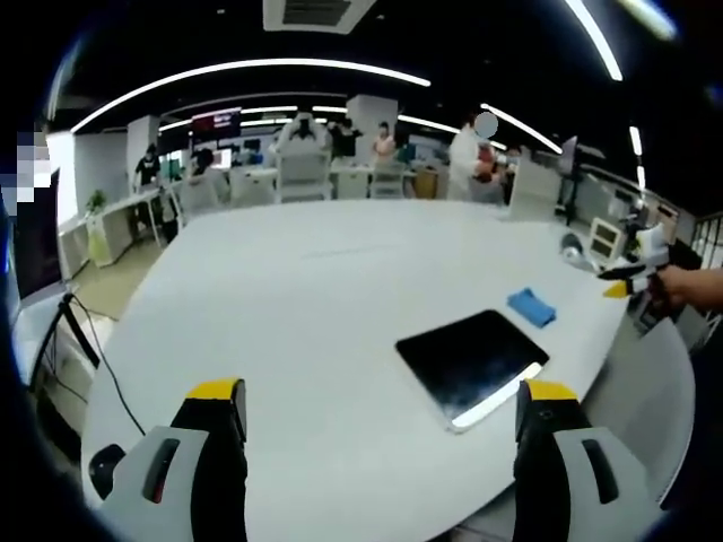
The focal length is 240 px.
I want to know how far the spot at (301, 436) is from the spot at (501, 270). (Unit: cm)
61.0 cm
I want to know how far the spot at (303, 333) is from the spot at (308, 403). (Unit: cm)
12.5 cm
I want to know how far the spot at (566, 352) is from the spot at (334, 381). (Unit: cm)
40.7 cm
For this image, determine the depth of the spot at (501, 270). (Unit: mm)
598 mm
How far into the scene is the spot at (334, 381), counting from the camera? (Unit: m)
0.280 m
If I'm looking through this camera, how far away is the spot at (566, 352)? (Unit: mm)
319 mm
